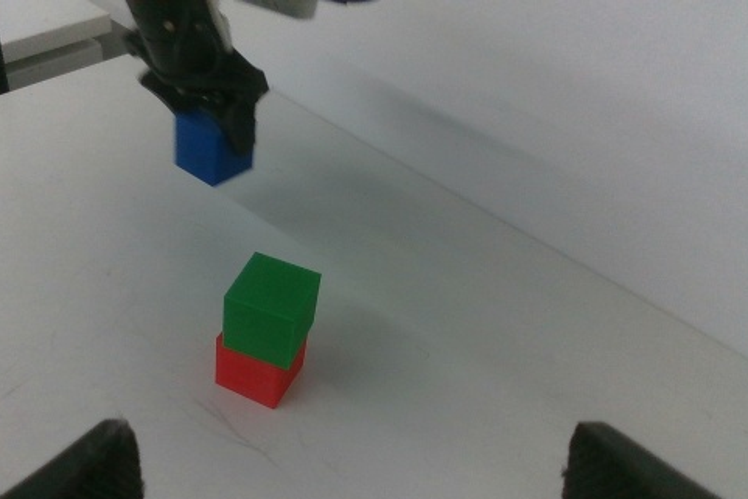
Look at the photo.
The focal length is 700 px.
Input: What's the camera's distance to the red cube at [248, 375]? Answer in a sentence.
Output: The red cube at [248, 375] is at a depth of 508 millimetres.
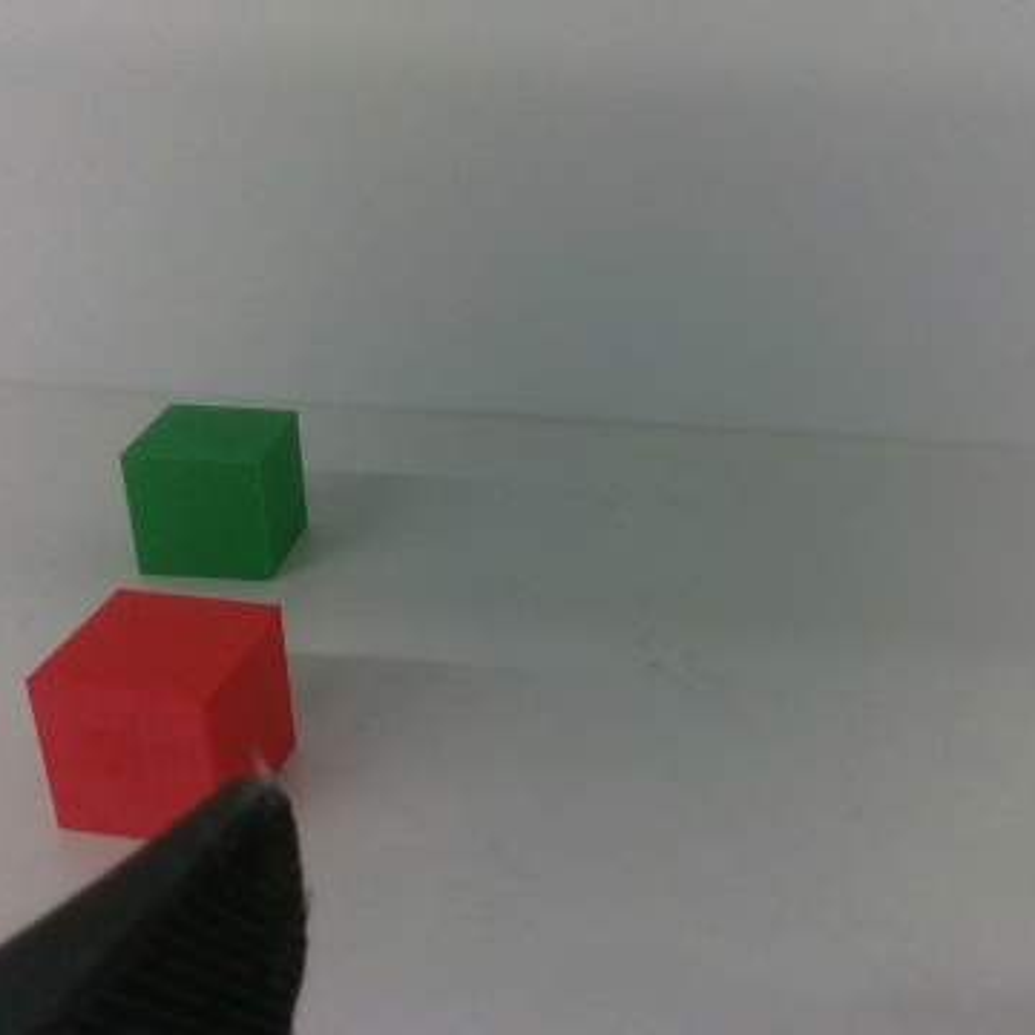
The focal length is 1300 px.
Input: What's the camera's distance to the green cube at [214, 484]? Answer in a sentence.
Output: The green cube at [214, 484] is at a depth of 484 millimetres.
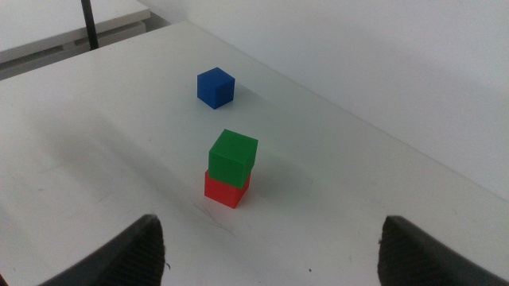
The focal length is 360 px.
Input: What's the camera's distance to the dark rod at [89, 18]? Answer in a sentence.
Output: The dark rod at [89, 18] is at a depth of 827 millimetres.
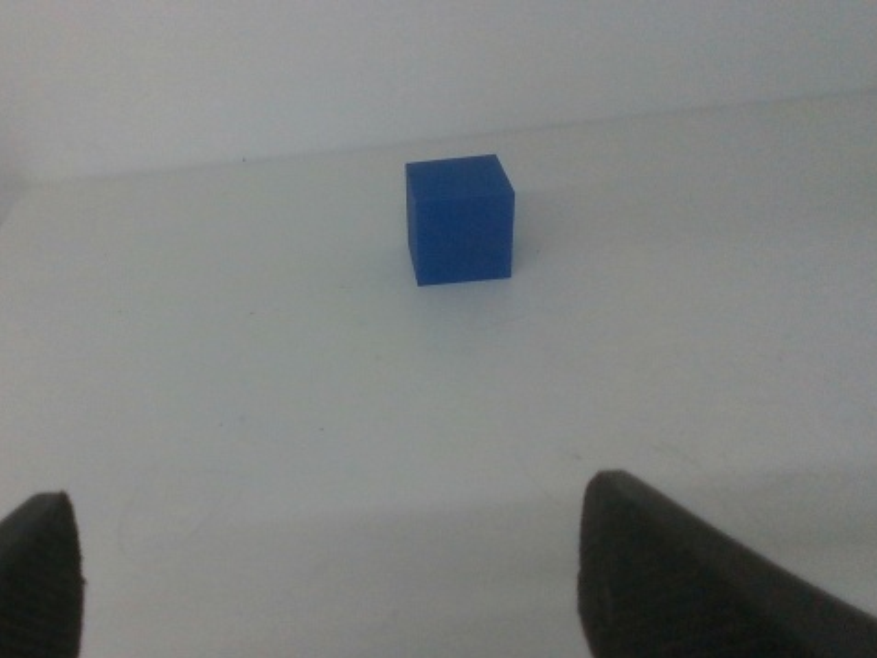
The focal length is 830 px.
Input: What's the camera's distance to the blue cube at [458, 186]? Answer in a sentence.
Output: The blue cube at [458, 186] is at a depth of 427 millimetres.
